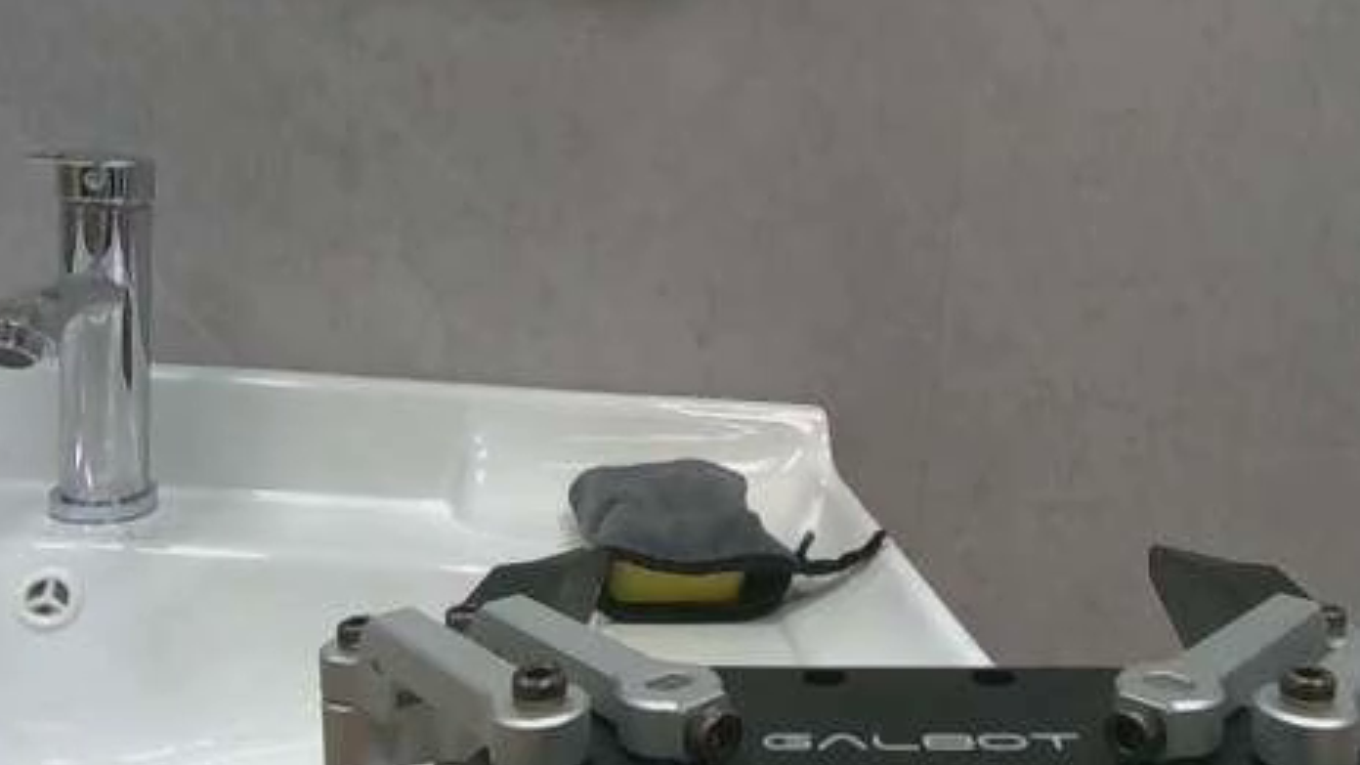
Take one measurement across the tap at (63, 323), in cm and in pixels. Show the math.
Physical size ≈ 19.3 cm
Opposite edges: (62, 153), (65, 520)
Size in pixels = √((65 − 62)² + (520 − 153)²) = 367 px
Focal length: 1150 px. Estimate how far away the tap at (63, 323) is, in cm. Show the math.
Distance from the camera = focal length × physical size / size in pixels = 1150 × 19.3 / 367 = 60.5 cm
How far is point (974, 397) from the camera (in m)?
0.791
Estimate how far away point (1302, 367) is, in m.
0.841
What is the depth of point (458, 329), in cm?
71.2
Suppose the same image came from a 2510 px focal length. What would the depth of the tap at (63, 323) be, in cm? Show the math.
Distance from the camera = focal length × physical size / size in pixels = 2510 × 19.3 / 367 = 132.0 cm
